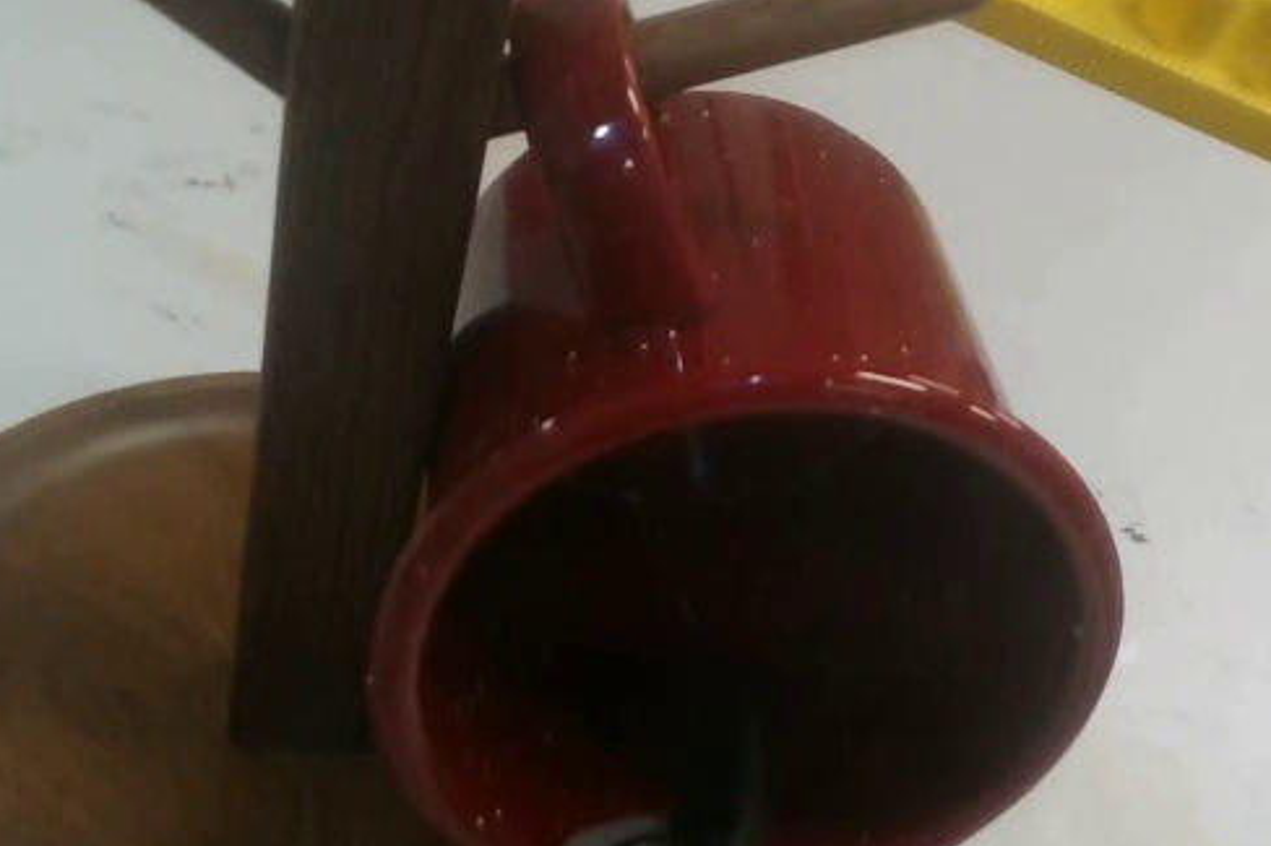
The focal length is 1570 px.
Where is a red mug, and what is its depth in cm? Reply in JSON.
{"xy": [740, 482], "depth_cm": 27.1}
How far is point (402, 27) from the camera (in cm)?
17.3
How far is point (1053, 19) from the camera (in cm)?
84.4
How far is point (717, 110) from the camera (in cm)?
23.8
